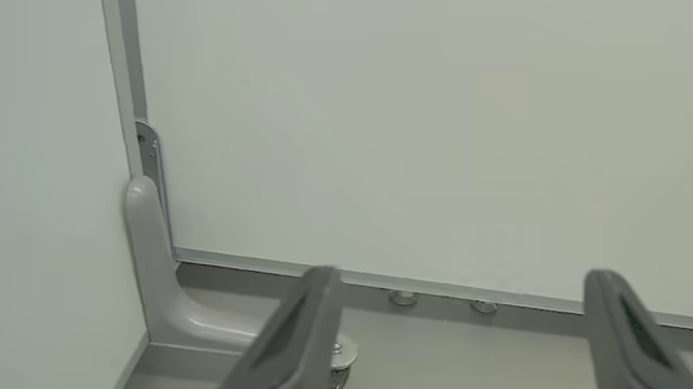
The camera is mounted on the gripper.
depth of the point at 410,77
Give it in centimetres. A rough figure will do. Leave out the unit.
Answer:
59
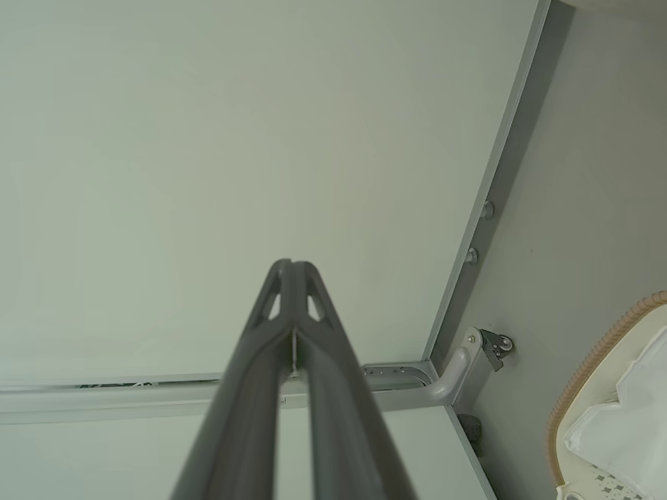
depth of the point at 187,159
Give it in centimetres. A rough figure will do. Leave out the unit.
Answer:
58
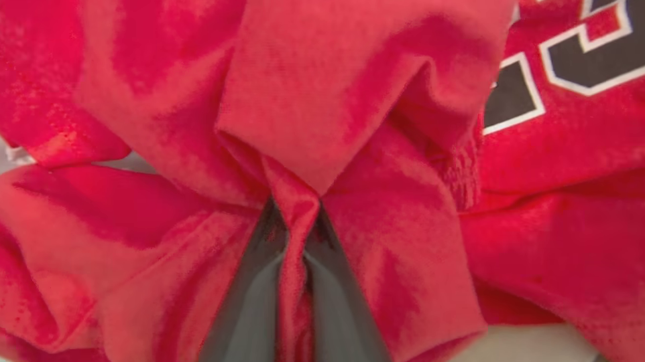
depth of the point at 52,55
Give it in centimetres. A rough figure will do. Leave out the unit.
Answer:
8
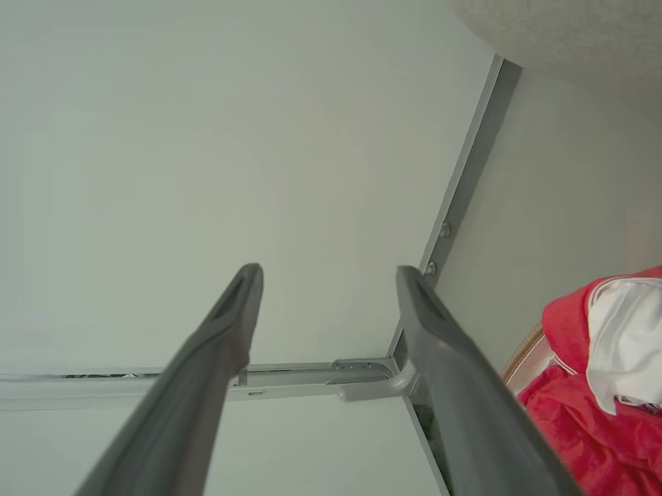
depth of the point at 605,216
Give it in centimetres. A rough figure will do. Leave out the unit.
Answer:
47
